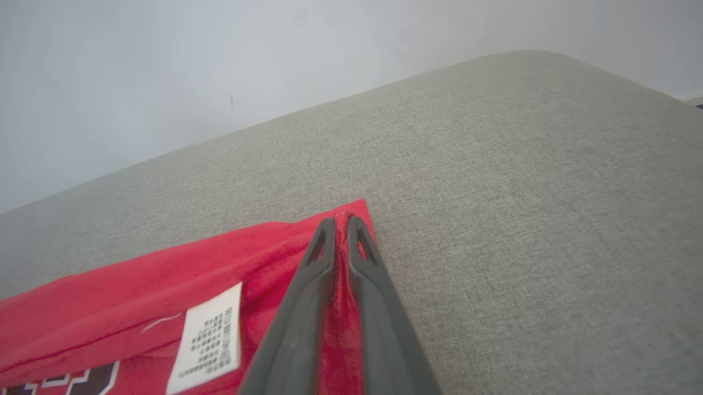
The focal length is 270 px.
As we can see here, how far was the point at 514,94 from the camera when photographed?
23.9 centimetres

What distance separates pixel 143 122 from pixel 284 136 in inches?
14.97

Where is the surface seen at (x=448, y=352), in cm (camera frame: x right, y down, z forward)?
(4.0, 5.6, 11.1)

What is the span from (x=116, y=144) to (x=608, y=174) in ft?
2.327

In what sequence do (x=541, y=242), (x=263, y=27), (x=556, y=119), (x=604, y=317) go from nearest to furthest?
(x=604, y=317), (x=541, y=242), (x=556, y=119), (x=263, y=27)

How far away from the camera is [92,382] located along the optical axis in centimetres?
13.2

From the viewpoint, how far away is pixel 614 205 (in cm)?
13.8

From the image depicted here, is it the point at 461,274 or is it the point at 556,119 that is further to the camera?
the point at 556,119

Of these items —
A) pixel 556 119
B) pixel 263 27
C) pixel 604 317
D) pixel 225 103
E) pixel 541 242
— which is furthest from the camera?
pixel 225 103

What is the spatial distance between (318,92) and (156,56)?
26.5 centimetres

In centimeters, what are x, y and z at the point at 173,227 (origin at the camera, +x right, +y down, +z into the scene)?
(-14.1, 0.7, 21.0)

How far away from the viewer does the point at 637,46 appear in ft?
1.523

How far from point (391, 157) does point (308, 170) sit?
68mm

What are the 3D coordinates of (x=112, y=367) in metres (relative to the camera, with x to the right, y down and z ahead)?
(-0.124, 0.077, 0.133)

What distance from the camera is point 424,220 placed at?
6.20 inches

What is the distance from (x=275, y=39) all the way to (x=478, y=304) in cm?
47.9

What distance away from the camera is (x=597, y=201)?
0.468ft

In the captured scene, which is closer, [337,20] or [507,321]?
[507,321]

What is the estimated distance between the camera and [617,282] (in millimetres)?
114

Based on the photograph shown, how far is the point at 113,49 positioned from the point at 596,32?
0.814 m

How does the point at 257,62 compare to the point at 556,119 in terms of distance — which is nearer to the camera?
the point at 556,119

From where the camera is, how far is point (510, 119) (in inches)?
8.27

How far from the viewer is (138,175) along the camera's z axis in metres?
0.312
